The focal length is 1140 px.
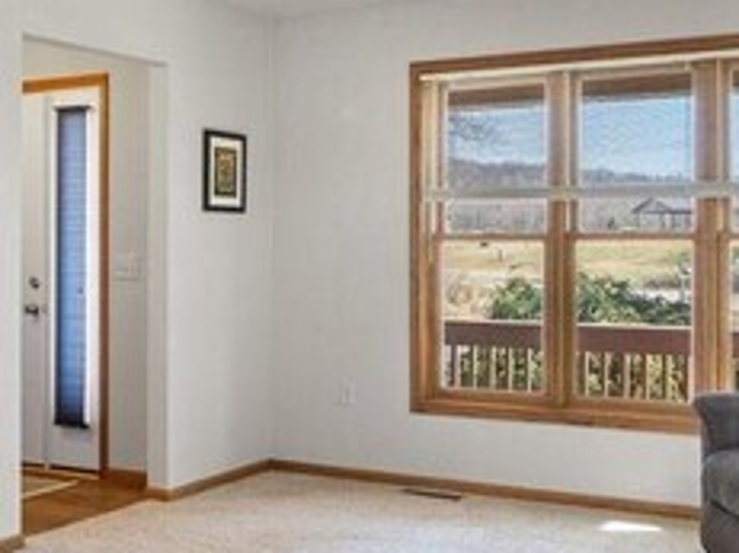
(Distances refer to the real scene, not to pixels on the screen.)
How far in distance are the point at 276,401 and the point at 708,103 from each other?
2597 mm

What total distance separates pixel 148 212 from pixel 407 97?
1.33m

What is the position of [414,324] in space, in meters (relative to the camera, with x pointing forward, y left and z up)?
(5.46, -0.22, -0.23)

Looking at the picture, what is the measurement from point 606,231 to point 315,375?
1.65 metres

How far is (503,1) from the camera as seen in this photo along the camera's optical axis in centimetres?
516

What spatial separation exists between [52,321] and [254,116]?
4.92ft

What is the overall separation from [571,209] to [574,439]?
3.39 ft

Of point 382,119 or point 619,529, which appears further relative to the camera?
point 382,119

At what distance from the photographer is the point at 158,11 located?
16.5 ft

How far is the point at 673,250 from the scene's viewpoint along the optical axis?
4.91 m

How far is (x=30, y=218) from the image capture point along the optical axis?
596 cm

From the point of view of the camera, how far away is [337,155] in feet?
18.5

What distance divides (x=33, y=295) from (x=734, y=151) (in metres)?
3.57

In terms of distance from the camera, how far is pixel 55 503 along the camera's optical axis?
521cm

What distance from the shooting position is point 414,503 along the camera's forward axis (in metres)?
5.09

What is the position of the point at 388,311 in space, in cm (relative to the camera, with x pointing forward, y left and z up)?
(553, -10, -17)

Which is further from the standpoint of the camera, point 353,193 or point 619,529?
point 353,193

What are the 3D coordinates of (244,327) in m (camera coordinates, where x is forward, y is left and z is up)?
(5.69, 0.61, -0.25)

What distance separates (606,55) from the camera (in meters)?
4.93

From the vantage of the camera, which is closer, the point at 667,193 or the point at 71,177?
the point at 667,193

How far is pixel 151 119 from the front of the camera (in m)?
5.21
